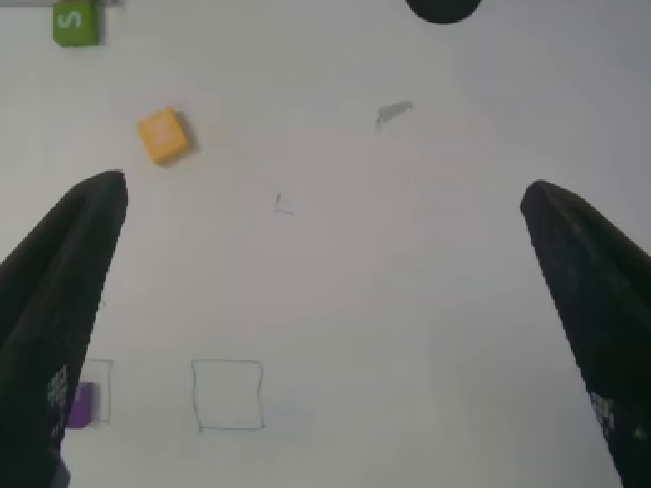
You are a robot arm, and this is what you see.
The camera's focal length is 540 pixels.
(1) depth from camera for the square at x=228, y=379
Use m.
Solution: 0.380 meters, roughly.
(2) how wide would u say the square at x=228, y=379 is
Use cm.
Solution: 4.8 centimeters wide.
